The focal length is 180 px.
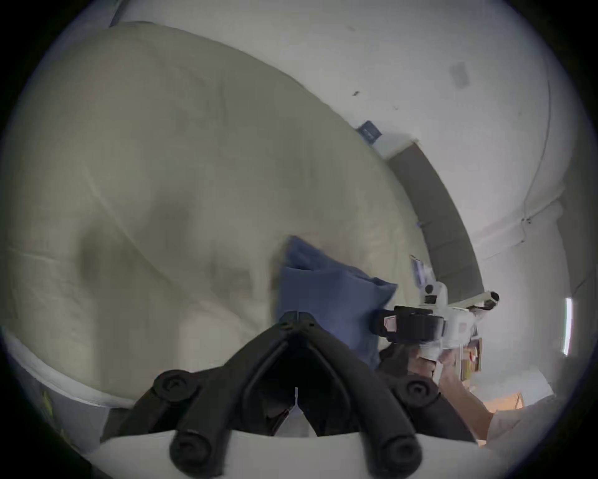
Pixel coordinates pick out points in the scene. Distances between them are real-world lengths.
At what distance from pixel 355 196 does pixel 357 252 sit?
0.180m

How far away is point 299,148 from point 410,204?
954 millimetres

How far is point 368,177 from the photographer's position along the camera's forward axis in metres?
0.626

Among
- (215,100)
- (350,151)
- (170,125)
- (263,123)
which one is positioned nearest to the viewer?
(170,125)

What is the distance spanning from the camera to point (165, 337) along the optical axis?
0.110 meters

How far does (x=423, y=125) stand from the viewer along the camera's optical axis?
3.140 feet

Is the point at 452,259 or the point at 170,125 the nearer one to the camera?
the point at 170,125

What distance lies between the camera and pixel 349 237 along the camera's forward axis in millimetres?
355

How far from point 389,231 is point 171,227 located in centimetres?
59.1

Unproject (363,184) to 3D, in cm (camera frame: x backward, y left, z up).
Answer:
(-54.7, -21.3, 18.7)

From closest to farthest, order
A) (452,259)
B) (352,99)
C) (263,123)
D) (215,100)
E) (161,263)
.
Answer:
(161,263), (215,100), (263,123), (452,259), (352,99)

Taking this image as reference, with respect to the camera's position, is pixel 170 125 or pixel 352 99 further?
pixel 352 99

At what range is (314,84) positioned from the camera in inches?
29.70

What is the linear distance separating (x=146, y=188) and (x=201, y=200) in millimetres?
65

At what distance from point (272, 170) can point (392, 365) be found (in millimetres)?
513

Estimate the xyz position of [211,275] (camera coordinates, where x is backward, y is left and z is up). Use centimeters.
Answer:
(-15.8, 8.6, -3.5)

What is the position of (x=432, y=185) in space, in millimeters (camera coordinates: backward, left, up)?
(-895, -859, 354)

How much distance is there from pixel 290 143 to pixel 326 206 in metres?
0.157

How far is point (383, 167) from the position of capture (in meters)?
0.956

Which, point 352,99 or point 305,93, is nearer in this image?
point 305,93

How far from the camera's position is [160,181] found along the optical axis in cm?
14.6

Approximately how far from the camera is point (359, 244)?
1.232ft

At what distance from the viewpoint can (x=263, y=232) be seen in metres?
0.218
